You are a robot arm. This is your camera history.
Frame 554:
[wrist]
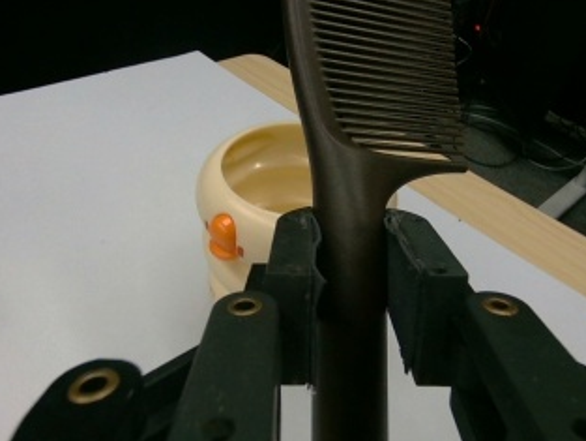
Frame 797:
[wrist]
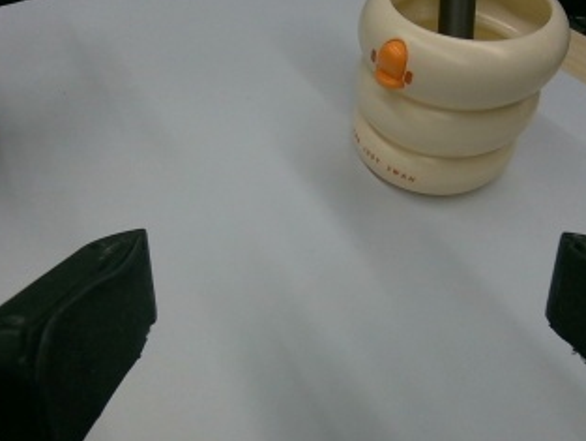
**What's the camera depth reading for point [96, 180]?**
Its depth is about 26.9 centimeters.

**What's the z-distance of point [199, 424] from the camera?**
Its depth is about 18.1 centimeters.

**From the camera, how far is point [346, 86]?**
31.3 centimeters or so.

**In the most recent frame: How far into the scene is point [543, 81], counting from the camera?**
Maybe 18.4 centimeters.

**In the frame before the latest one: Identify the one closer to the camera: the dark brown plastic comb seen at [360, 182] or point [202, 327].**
the dark brown plastic comb seen at [360, 182]

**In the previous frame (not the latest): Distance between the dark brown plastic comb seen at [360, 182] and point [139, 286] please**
Around 22.0 centimeters.

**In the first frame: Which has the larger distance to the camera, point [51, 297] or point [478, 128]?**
Looks like point [478, 128].

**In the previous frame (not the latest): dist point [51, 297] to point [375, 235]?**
approx 24.5 centimeters

